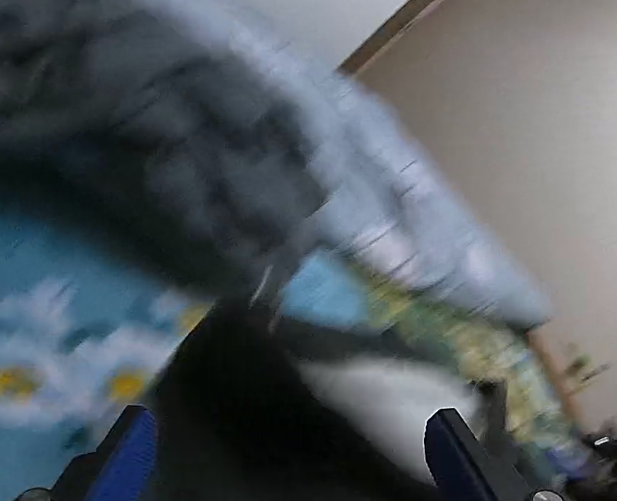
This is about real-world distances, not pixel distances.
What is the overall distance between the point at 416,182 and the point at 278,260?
73.8 centimetres

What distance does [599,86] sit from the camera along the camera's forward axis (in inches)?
76.16

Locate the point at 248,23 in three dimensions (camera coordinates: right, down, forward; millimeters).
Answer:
(-139, -567, 969)

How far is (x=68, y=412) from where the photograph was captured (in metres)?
0.176

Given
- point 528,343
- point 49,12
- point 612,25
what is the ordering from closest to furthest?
point 49,12
point 528,343
point 612,25

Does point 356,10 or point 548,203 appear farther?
point 548,203

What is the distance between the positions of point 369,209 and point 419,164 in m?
0.751

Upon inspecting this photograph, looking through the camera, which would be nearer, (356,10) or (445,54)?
(356,10)

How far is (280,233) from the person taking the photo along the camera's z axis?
31.2 centimetres

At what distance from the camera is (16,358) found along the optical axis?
17.3 centimetres

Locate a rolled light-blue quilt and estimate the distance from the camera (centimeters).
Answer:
[386,191], 58.5 centimeters

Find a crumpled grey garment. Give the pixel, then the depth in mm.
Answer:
(109, 99), 204 mm

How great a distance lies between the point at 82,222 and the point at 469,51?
9.453ft

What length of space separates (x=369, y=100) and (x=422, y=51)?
5.621 ft

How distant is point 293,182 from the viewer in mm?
340

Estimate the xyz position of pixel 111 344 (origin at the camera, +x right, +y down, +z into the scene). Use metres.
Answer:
(-0.109, 0.051, 0.221)

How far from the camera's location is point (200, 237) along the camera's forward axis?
25.8 centimetres

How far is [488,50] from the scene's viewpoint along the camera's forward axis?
244.0cm

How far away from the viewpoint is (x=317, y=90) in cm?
91.2
